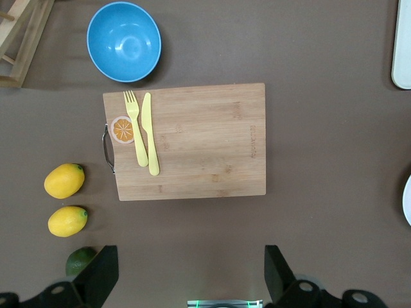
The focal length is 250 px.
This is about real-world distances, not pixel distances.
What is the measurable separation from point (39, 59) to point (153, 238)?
455mm

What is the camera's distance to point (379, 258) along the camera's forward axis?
585mm

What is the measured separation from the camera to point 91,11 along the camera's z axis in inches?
18.85

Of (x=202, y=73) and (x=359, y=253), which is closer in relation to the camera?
(x=202, y=73)

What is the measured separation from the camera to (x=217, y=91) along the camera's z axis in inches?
19.47

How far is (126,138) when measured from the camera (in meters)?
0.519

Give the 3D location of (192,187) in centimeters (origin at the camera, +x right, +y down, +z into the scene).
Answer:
(-3.3, 6.6, 54.5)

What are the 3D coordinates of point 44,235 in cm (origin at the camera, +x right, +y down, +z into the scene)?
(-39.4, 19.0, 59.7)

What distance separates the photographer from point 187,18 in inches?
18.77

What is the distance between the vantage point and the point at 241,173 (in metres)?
0.534

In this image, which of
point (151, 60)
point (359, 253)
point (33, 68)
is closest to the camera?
point (151, 60)

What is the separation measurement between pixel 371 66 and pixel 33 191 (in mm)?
776

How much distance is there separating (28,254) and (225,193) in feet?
1.684

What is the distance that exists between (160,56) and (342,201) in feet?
1.642

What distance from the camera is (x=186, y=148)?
524 mm

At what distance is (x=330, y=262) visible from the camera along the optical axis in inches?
23.25
